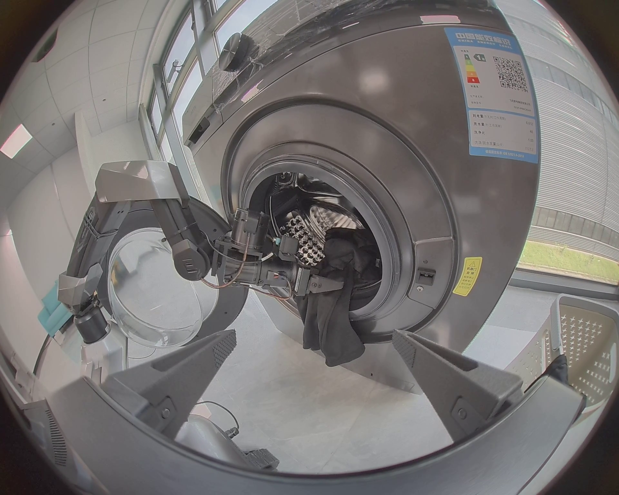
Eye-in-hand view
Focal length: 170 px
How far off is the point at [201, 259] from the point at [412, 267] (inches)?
Roughly 11.1 inches in a straight line.
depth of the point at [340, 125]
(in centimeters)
14.4 centimeters or so.
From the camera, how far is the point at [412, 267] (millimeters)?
Around 185 millimeters.
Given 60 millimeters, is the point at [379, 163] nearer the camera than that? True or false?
False.
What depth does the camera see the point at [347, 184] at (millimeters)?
That's 174 millimeters.
